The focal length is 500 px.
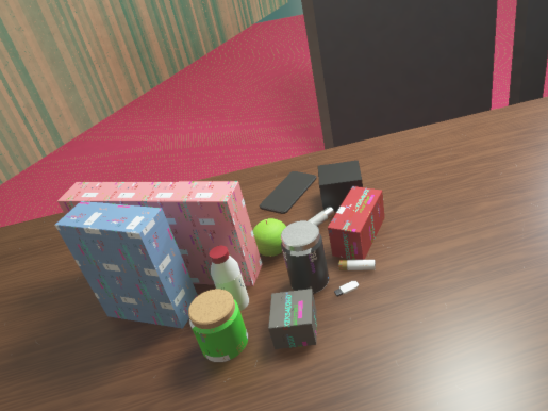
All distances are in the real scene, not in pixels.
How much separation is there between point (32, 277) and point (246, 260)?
474 millimetres

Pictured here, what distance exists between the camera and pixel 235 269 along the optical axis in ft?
2.796

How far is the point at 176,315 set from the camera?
87.2 cm

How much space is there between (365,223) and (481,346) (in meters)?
0.291

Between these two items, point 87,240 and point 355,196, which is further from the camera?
point 355,196

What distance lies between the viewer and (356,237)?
89.4 centimetres

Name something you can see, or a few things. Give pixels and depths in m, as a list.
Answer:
- phone (287, 193): 1.138 m
- box (293, 318): 0.786 m
- bottle (228, 276): 0.845 m

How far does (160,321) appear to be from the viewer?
901 millimetres

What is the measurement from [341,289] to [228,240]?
8.36 inches

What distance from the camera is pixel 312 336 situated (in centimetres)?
79.0

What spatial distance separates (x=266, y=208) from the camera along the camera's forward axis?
3.639 ft

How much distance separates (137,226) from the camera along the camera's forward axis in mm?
783

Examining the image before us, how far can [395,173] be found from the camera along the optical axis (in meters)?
1.133

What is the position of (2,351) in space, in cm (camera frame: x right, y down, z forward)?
(-45.6, 24.8, 94.0)

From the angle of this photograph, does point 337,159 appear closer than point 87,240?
No

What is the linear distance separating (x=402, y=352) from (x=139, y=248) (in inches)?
16.81

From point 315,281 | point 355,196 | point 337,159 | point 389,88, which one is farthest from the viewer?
point 389,88

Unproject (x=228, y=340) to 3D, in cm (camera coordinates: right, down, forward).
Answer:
(-6.7, 20.4, 78.6)
